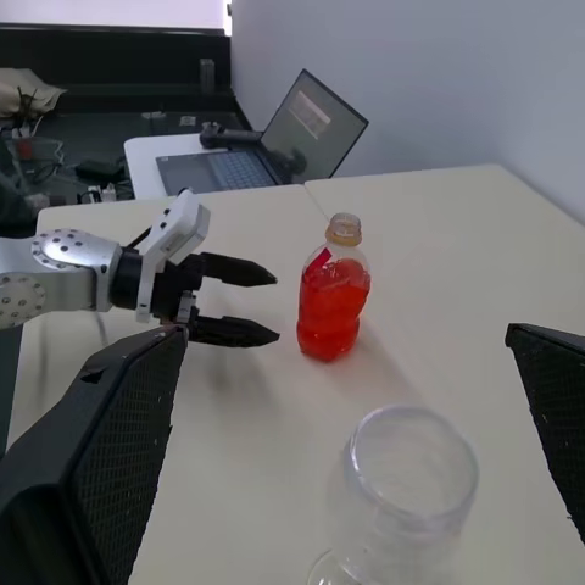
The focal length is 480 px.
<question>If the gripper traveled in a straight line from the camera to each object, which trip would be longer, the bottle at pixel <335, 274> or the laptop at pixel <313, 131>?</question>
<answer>the laptop</answer>
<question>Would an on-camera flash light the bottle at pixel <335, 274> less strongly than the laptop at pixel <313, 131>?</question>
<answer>no</answer>
